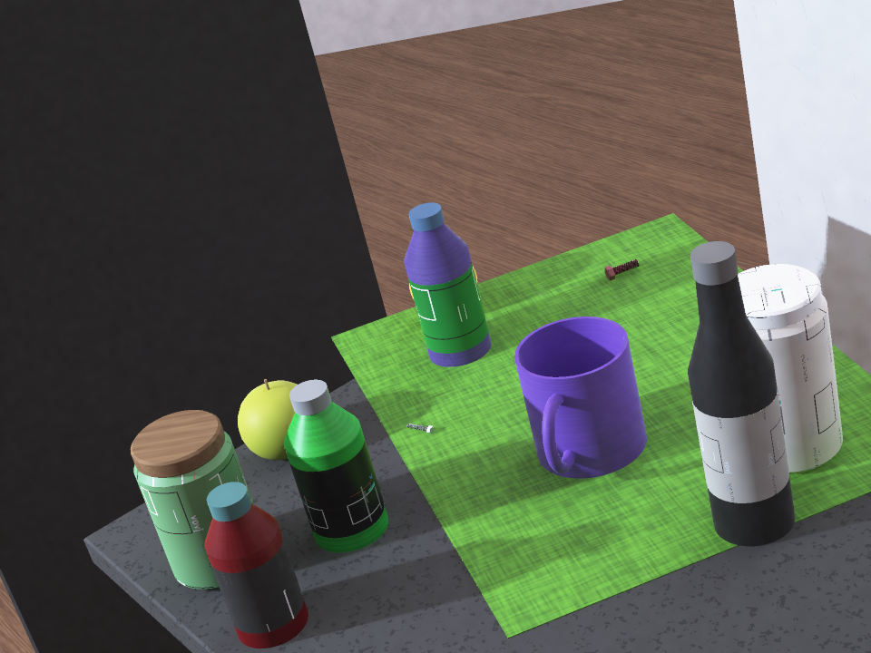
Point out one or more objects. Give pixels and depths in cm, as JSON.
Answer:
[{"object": "mug", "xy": [585, 405], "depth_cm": 123.9}, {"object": "bottle", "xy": [737, 409], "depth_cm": 109.7}]

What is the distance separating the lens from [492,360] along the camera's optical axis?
4.796ft

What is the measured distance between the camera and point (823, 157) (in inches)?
65.83

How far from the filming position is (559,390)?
1.234 m

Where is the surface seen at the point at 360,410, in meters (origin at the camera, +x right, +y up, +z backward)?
(-0.068, -0.076, -1.440)

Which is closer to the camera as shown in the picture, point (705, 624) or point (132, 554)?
point (705, 624)

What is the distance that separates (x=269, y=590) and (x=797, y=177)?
838 millimetres

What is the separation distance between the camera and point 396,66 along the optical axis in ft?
13.756

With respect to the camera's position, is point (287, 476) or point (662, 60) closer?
point (287, 476)

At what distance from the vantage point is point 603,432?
125.3cm

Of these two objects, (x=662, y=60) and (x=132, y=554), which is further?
(x=662, y=60)

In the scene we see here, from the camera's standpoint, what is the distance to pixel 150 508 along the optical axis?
4.039 ft

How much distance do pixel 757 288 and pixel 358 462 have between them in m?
0.332

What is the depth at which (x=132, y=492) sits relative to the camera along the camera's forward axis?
1801mm

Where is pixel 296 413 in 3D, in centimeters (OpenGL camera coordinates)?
(-10.8, -6.7, -122.3)

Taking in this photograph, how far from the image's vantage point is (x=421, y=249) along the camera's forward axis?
1.419 m

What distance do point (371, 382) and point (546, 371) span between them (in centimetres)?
22.1

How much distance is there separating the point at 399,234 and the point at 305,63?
155.4 cm
